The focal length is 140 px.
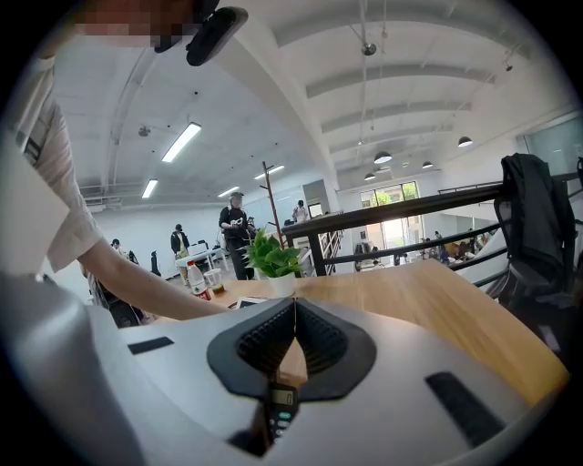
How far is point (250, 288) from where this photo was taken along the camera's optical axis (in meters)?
0.723

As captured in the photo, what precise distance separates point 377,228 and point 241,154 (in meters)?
7.358

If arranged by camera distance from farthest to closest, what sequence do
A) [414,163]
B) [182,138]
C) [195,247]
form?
[414,163]
[195,247]
[182,138]

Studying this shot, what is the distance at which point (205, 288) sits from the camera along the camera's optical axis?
0.522 meters

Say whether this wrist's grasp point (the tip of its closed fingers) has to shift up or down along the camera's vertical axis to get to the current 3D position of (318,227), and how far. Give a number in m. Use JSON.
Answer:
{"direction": "up", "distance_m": 0.074}

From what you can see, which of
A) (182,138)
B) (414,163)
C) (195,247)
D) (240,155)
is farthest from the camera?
(414,163)

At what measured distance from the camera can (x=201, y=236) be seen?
588.8 cm

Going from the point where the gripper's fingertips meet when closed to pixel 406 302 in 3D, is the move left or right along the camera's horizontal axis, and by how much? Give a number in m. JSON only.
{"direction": "right", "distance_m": 0.334}

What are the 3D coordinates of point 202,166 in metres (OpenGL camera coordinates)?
(-3.329, 2.414, -4.248)

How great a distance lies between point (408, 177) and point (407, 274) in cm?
811.0

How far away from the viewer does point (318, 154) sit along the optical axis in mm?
2399

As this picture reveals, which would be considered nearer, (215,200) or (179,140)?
(179,140)

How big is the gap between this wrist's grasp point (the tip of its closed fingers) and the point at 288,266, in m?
0.444

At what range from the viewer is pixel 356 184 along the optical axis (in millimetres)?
6749

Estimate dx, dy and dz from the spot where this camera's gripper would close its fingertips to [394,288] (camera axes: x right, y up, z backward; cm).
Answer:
(36.5, -14.6, -29.7)

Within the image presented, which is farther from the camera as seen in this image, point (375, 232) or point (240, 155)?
point (375, 232)

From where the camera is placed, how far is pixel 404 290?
363mm

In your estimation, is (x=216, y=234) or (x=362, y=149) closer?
(x=362, y=149)

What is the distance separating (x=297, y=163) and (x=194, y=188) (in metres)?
4.844

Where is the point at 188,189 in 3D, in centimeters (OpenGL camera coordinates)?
(-468.3, 187.3, -512.6)

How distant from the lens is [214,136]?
303.3 cm

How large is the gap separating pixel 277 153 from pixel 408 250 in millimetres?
5577

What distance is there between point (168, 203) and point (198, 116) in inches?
156.36

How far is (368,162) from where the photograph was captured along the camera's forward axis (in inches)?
248.79

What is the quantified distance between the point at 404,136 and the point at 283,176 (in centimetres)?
541.9

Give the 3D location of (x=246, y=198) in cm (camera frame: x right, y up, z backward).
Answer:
(-247.0, 173.2, -692.1)

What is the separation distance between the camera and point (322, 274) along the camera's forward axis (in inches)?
30.51
